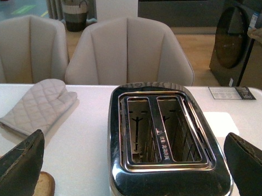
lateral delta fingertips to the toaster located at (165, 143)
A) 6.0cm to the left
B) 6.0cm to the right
B

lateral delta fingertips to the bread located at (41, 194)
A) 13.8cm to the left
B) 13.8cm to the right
A

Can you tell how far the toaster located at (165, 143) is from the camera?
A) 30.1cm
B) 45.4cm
A

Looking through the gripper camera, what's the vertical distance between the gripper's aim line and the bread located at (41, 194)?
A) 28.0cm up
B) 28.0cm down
B

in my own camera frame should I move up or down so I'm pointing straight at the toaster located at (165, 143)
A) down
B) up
A

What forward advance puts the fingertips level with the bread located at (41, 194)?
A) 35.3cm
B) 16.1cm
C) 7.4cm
B

